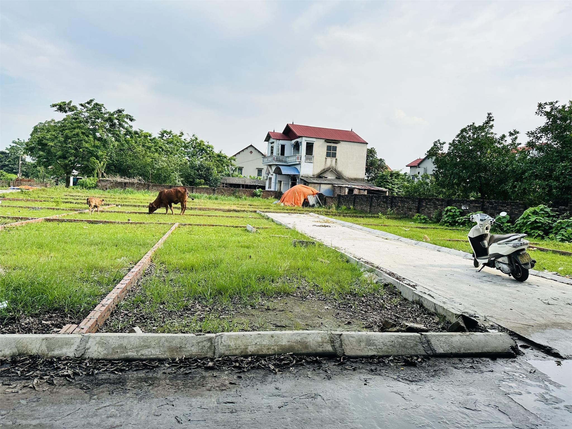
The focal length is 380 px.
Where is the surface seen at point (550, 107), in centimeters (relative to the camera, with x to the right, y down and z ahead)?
(1086, -438, 1573)

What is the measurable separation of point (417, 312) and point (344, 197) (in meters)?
25.0

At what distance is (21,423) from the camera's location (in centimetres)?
212

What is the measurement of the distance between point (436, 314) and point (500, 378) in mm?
1425

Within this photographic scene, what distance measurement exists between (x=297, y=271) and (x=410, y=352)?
2923mm

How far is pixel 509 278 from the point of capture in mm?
6547

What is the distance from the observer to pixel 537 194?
15305 millimetres

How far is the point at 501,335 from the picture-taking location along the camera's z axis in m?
3.57

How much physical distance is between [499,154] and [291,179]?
26.5 metres

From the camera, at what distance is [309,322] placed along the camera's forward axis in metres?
3.92

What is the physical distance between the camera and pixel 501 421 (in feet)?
7.68

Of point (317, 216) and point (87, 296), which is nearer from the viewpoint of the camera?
point (87, 296)

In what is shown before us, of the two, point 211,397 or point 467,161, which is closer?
point 211,397

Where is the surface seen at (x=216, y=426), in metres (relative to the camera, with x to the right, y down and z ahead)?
(-0.39, 1.20, 2.17)

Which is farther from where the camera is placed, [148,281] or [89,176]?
[89,176]

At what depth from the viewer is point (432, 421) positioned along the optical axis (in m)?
2.33

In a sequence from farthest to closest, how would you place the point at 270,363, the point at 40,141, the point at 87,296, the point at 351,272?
1. the point at 40,141
2. the point at 351,272
3. the point at 87,296
4. the point at 270,363

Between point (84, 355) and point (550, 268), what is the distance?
7.92 metres

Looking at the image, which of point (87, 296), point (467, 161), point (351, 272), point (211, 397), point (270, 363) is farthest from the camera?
point (467, 161)

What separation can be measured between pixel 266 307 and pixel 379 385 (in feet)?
5.96

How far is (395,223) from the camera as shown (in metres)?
18.6

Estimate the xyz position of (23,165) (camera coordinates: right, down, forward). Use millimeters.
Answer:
(-47485, -8820, 69375)

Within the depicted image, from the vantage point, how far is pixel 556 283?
6.20 meters
